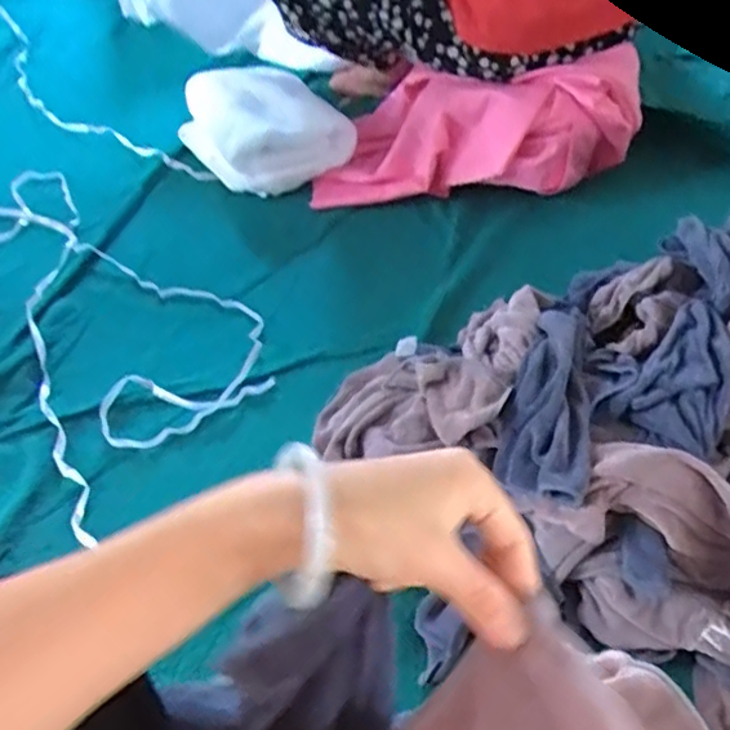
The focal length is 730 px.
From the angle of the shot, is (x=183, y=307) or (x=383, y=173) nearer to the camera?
(x=183, y=307)

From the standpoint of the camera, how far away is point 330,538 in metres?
0.29

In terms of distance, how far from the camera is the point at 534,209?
3.974ft

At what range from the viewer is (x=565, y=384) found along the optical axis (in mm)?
739

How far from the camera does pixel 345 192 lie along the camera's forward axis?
1270 millimetres

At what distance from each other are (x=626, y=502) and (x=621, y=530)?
35 millimetres

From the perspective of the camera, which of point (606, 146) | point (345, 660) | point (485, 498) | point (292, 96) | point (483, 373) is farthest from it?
point (292, 96)

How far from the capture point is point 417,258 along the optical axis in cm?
117.2

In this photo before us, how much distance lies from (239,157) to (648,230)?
70.2cm

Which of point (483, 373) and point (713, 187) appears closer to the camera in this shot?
point (483, 373)

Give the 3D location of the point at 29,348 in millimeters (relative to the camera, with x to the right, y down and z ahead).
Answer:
(-483, -23, 1050)

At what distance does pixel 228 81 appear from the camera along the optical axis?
1.37m

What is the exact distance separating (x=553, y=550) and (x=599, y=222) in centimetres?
66.8

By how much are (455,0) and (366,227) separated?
370 millimetres

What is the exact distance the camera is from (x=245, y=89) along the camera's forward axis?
1.36 m

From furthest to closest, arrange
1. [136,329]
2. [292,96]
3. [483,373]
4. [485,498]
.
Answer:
[292,96] → [136,329] → [483,373] → [485,498]

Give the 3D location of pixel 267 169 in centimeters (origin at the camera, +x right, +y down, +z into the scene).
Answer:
(-16.9, -34.0, 127.1)

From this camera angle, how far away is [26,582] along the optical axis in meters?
0.29

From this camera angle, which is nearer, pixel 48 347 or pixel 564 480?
pixel 564 480

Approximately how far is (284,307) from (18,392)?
15.47 inches

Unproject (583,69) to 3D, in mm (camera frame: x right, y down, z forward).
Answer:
(342, -463, 1143)

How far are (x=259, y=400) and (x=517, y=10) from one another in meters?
0.69

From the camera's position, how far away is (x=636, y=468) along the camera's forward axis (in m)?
0.68
